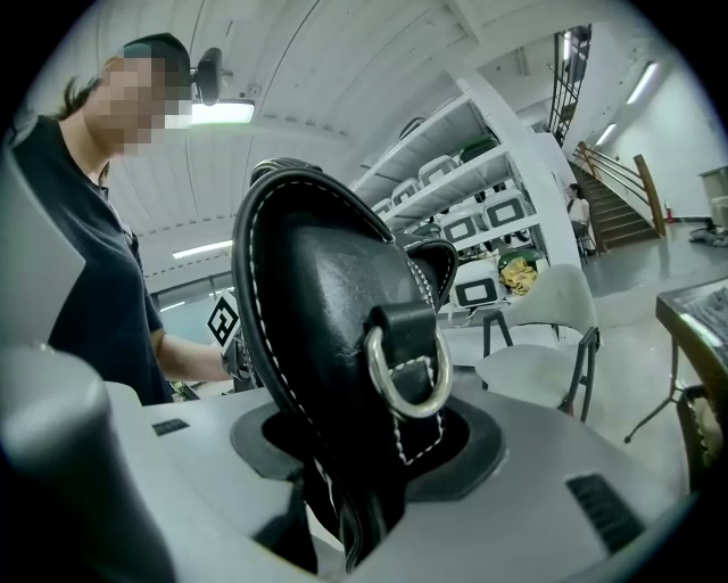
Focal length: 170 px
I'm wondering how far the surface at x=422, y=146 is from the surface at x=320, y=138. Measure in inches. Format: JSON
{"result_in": 52.9}
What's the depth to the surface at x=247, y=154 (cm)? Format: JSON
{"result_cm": 148.4}
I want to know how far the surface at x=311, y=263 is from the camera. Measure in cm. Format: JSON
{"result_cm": 6.7}
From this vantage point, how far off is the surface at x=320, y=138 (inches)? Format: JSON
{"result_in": 64.7}
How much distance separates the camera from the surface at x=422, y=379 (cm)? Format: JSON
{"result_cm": 6.7}
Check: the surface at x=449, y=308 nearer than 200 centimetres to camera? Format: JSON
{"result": true}
